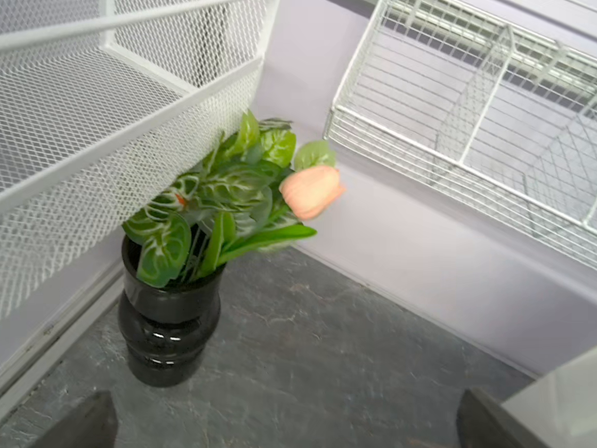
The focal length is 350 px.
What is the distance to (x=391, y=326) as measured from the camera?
561 millimetres

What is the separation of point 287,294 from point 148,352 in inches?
9.48

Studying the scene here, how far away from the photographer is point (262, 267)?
55.7cm

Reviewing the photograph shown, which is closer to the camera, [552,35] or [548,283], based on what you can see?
[552,35]

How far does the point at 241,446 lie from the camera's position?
1.247ft

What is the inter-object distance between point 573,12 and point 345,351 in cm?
44.6

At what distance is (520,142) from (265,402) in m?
0.42

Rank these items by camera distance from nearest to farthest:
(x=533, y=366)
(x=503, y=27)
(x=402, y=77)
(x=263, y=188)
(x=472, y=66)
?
(x=263, y=188)
(x=503, y=27)
(x=472, y=66)
(x=402, y=77)
(x=533, y=366)

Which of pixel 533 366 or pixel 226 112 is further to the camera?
pixel 533 366

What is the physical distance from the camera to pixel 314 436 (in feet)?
1.36

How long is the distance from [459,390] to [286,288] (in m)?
0.28

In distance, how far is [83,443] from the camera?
8.1 centimetres

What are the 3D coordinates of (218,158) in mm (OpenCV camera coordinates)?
(-59, -45, 249)

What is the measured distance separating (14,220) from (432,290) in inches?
22.99

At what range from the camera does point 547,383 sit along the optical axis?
41.2 centimetres

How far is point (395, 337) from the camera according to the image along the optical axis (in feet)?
1.80

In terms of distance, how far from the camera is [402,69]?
0.43 meters

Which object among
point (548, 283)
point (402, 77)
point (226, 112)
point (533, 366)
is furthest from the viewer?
point (533, 366)

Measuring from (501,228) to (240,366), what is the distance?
398 mm

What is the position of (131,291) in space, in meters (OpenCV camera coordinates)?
(-0.145, 0.054, 0.293)

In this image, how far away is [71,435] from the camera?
3.04 inches

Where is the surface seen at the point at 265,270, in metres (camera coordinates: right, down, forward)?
(-0.054, 0.069, 0.554)

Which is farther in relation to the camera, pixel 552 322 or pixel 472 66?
pixel 552 322
